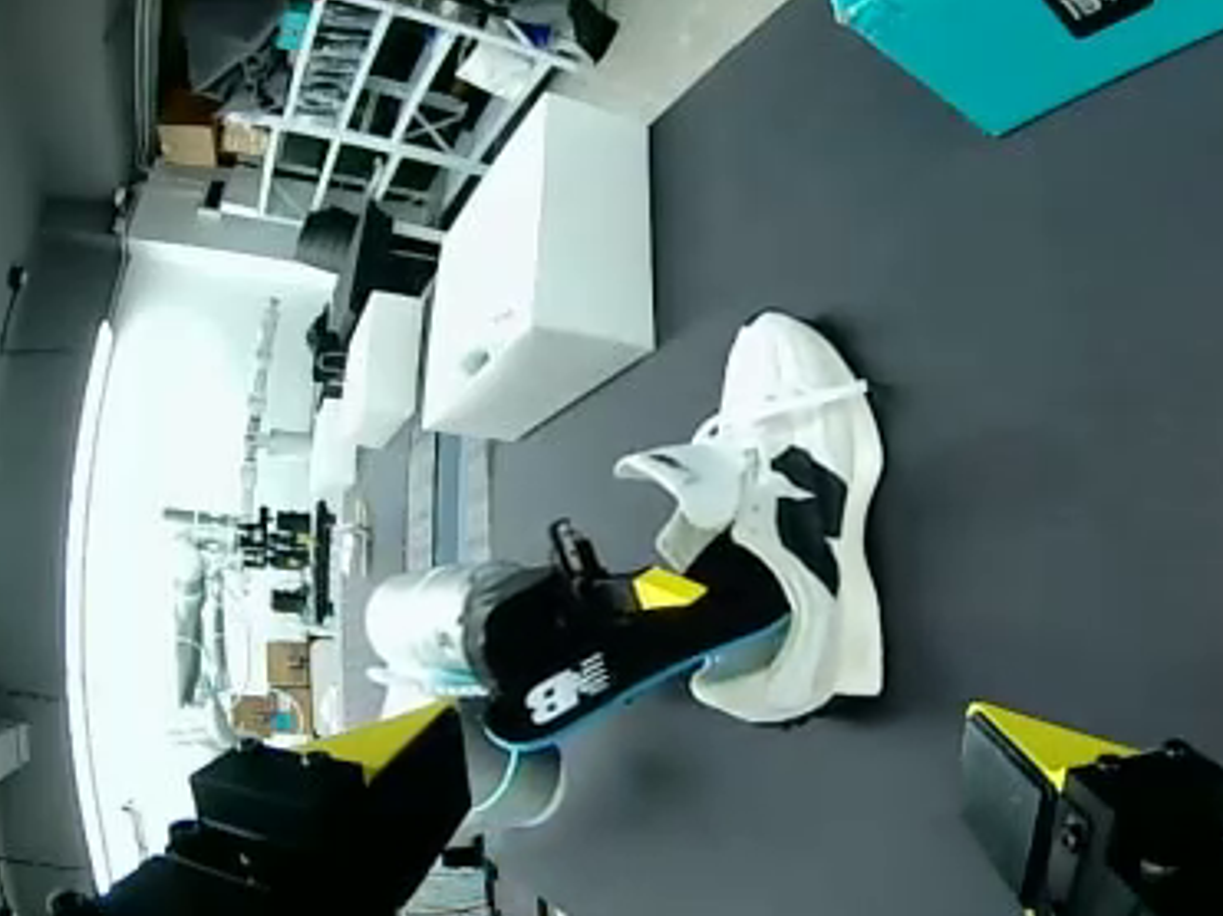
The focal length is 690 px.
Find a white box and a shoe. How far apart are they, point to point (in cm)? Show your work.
White box: at (545, 261), depth ≈ 63.3 cm
Shoe: at (779, 476), depth ≈ 43.7 cm
Difference across the image ≈ 28.8 cm
Depth difference = 63.3 - 43.7 = 19.6 cm
Total distance = √(difference across the image² + depth difference²) = √(28.8² + 19.6²) = 34.8 cm
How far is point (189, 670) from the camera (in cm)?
122.0
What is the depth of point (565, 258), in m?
0.649
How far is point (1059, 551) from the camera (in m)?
0.354
